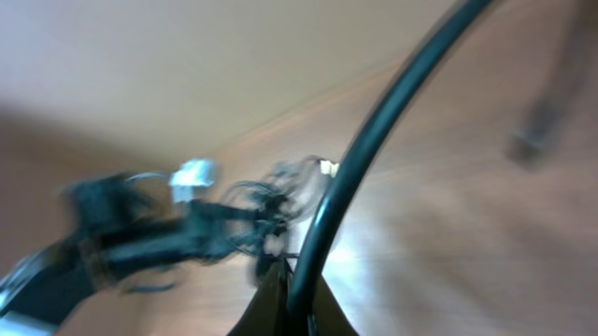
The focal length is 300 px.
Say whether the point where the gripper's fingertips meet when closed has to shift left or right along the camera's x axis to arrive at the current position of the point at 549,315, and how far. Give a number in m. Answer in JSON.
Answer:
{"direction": "right", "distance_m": 0.273}

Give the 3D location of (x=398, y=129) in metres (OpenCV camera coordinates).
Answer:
(0.182, -0.067, 0.537)

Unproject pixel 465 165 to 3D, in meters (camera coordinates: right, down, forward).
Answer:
(0.246, -0.002, 0.436)

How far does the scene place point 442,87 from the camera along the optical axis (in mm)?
507

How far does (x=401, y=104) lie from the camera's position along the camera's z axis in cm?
6.8

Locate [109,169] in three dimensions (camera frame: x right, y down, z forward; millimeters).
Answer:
(-639, 8, 1033)

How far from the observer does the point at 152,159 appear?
1.058 meters

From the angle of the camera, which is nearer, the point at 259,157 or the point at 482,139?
the point at 482,139

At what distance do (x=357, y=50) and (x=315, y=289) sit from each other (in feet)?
2.011

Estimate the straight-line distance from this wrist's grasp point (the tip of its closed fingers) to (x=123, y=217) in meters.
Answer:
0.318

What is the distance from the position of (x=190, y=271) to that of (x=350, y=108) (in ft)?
1.980

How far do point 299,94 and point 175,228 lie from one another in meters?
0.486

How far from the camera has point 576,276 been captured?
0.320 m

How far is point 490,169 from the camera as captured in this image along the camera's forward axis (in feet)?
1.354

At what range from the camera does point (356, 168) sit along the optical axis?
68 millimetres

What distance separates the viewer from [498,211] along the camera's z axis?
0.388 m

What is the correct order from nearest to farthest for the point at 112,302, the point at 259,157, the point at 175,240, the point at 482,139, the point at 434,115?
the point at 175,240, the point at 482,139, the point at 434,115, the point at 259,157, the point at 112,302

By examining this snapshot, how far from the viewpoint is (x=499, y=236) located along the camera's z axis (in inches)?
14.89

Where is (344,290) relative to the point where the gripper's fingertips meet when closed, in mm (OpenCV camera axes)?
(79, 168, 401)

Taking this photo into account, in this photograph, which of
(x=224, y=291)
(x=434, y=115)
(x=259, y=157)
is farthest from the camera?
(x=259, y=157)

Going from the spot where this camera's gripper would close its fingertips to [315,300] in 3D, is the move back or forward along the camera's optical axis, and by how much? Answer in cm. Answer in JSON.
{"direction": "back", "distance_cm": 2.7}

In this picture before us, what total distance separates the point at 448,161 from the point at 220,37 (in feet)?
1.548

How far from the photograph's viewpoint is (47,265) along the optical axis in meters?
0.298

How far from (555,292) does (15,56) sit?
40.05 inches

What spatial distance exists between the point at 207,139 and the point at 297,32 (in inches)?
18.99

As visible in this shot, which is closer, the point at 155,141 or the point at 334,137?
the point at 334,137

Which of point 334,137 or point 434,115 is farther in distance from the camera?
point 334,137
